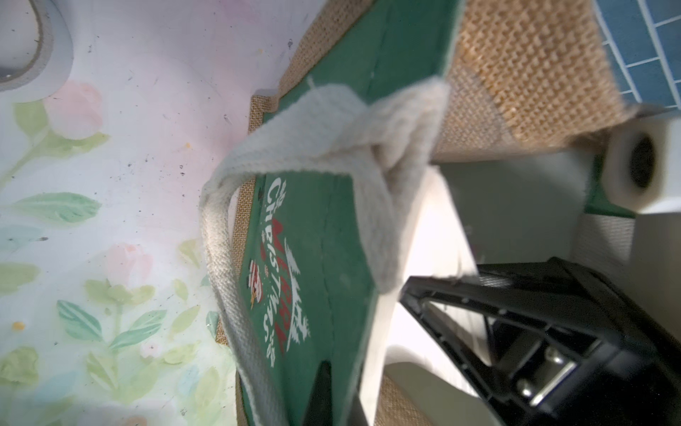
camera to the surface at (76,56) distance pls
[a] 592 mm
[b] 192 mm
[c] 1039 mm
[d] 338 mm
b
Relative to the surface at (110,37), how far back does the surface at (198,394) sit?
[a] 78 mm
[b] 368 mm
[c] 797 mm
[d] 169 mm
a
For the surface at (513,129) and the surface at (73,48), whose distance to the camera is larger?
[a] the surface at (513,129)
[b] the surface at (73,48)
b
